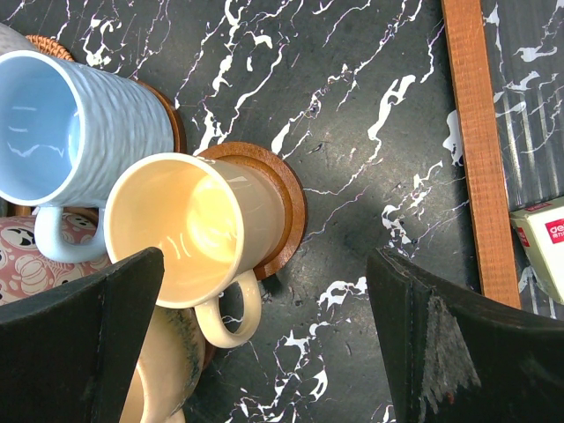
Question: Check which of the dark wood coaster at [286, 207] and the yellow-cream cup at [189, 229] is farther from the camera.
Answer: dark wood coaster

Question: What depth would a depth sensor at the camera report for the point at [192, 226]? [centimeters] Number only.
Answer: 22.3

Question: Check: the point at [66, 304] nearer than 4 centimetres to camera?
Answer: No

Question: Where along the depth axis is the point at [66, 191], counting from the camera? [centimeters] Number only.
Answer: 20.4

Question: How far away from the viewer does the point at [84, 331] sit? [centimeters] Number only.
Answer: 8.6

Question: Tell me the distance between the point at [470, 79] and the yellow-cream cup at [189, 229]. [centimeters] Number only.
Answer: 20.0

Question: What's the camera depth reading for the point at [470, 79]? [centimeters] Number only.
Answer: 21.4

